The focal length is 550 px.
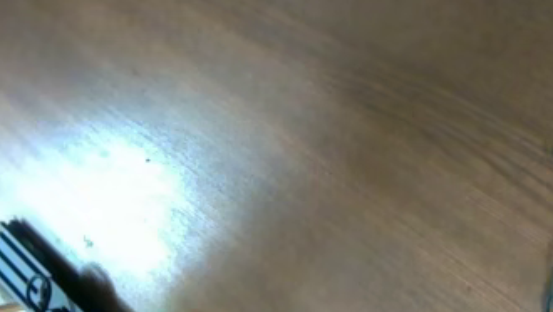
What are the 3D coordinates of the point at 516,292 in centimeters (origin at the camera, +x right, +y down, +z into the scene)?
(17.1, 9.7, 37.8)

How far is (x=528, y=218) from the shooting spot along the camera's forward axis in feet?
1.225

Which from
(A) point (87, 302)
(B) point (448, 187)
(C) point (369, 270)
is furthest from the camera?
(A) point (87, 302)

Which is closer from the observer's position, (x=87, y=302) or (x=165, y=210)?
(x=165, y=210)

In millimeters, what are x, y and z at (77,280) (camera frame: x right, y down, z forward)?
(-212, 134, 592)

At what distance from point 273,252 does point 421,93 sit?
185 millimetres

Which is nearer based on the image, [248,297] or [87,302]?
[248,297]

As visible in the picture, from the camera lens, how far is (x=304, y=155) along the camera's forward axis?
458 mm

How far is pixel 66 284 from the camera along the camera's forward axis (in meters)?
0.600

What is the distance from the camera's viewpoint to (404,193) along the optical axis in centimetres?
41.6

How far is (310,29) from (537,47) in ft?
0.579

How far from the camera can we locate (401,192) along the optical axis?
0.418m

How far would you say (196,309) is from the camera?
516mm

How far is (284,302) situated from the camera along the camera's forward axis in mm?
470

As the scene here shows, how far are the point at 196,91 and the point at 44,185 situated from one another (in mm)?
230

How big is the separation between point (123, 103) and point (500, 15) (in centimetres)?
36.3

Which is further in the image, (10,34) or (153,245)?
(10,34)

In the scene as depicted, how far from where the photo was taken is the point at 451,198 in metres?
0.399

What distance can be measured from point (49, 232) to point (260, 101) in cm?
30.3

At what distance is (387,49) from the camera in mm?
420

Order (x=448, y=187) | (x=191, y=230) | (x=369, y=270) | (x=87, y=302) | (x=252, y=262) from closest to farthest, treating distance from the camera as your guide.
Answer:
(x=448, y=187) < (x=369, y=270) < (x=252, y=262) < (x=191, y=230) < (x=87, y=302)

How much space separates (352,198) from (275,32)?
157mm

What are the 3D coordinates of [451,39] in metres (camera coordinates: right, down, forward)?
(0.130, -0.086, 0.397)
